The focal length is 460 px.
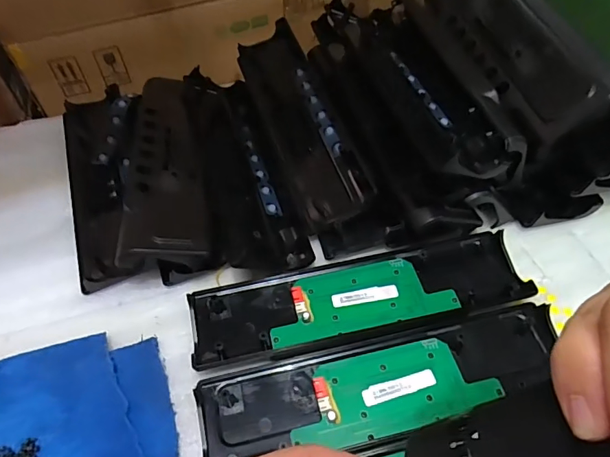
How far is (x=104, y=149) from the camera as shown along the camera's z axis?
0.44 meters

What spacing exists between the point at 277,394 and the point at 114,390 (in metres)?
0.11

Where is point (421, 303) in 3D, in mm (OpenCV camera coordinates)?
(85, 55, 336)

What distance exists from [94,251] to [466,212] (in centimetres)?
30.8

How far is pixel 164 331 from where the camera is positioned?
0.34 metres

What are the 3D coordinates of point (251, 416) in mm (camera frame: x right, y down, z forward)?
(-35, 123, 299)

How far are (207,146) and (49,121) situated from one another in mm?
196

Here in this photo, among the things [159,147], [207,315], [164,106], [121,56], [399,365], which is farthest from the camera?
[121,56]

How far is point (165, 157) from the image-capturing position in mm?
397

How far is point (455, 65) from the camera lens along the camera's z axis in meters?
0.39

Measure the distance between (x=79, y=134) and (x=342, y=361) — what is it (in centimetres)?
35.2

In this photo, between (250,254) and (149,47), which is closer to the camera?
(250,254)

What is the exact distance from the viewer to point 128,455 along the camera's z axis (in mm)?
282

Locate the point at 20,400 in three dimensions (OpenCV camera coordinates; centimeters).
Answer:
(-18.9, 11.4, 30.4)

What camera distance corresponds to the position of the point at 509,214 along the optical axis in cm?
38.3

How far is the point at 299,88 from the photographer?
0.46 metres

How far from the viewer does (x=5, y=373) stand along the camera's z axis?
1.026ft

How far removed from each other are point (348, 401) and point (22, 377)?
8.73 inches

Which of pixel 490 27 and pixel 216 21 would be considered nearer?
pixel 490 27

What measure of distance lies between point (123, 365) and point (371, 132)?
25.4 cm

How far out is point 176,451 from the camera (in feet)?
0.94

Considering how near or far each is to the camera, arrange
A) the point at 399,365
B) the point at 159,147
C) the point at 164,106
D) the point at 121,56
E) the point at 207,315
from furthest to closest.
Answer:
the point at 121,56
the point at 164,106
the point at 159,147
the point at 207,315
the point at 399,365

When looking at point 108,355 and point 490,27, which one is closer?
point 108,355
